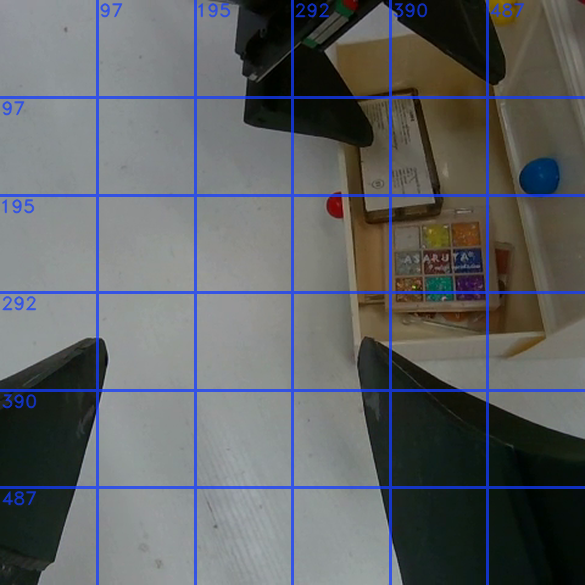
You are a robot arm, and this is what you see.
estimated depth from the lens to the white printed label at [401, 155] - 13.7 inches
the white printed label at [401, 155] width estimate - 1.8 inches
